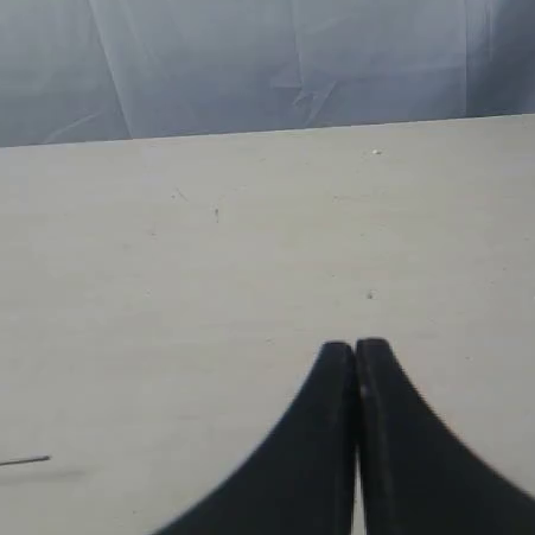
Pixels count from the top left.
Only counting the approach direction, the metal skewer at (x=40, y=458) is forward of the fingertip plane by 15.8 cm.
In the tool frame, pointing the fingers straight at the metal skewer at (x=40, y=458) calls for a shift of 16.8 cm left and 15.7 cm down.
